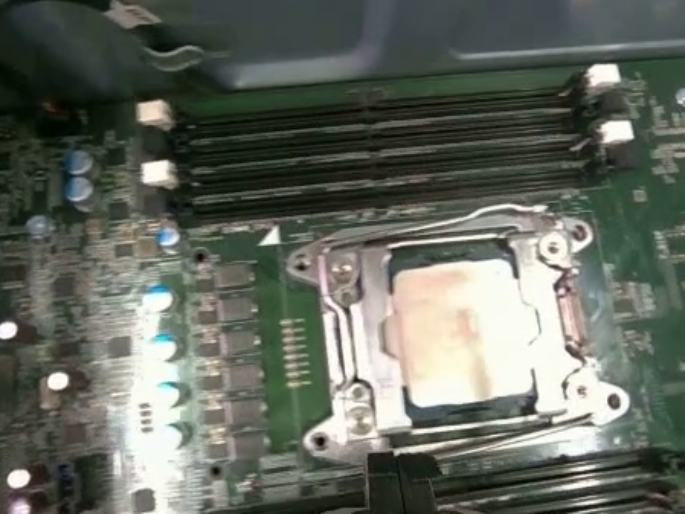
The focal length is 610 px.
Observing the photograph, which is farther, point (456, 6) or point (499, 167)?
point (499, 167)

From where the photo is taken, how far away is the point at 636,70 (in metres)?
0.217

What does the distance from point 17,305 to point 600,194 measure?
0.195 metres

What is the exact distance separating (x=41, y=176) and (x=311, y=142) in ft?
0.292

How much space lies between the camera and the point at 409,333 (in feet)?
0.612

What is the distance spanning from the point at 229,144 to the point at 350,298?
0.065m

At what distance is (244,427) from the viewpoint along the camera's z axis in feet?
0.593

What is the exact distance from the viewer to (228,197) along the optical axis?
0.199 m

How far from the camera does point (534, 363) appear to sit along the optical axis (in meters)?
0.187

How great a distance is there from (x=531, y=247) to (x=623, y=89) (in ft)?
0.241

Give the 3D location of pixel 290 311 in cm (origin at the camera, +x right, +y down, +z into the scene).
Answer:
(-1.6, 1.7, 19.4)

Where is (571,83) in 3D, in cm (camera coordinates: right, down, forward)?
(7.9, -6.0, 20.5)

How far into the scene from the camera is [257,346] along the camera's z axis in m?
0.189

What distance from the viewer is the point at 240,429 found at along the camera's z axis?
0.180m

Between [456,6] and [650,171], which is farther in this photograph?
[650,171]

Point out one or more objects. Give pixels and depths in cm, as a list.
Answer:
- cpu cover [350,334]: 18.9 cm

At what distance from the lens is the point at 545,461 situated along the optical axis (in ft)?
0.612
